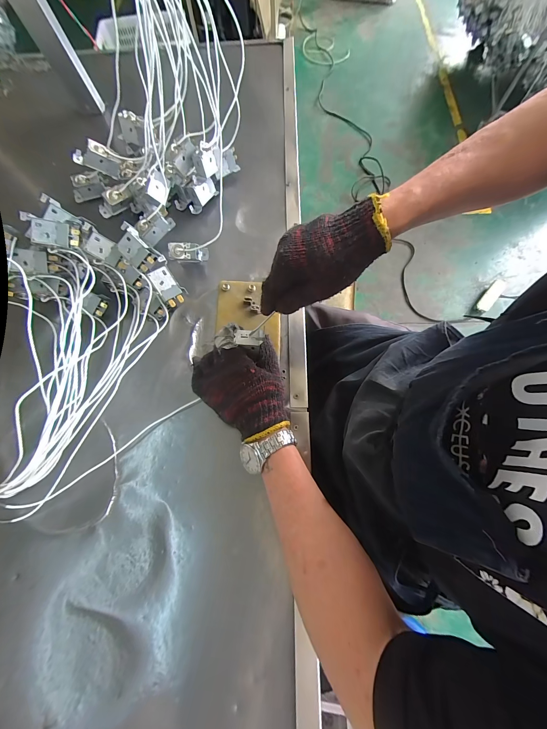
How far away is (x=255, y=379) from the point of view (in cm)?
31.7

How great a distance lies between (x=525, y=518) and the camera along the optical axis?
15.4 centimetres

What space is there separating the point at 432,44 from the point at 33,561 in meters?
2.706

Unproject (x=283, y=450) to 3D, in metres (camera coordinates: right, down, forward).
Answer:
(0.011, 0.096, 0.296)

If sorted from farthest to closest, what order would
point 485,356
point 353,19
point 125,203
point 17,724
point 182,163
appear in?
point 353,19 → point 125,203 → point 182,163 → point 17,724 → point 485,356

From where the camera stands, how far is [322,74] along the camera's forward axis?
159.7 centimetres

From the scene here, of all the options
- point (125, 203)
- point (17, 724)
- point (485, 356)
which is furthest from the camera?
point (125, 203)

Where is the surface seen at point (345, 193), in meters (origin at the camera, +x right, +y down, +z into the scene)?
(0.369, -0.880, 1.365)

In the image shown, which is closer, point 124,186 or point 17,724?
point 17,724

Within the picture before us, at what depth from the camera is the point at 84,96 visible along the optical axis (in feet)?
1.832

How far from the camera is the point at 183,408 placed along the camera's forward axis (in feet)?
1.222

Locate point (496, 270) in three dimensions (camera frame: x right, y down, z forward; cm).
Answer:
(105.8, -44.7, 125.7)

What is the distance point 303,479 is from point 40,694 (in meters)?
0.359

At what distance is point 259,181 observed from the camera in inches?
19.59

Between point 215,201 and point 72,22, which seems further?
point 72,22

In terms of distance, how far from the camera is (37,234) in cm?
33.8

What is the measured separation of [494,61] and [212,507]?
2022 millimetres

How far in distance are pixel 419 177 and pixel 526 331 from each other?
16.8 centimetres

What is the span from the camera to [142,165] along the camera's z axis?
1.545 ft

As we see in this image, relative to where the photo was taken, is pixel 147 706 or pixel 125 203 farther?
pixel 125 203

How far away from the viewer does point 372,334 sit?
1.542 feet

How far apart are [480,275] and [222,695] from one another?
1.613 meters

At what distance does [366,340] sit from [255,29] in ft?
7.516
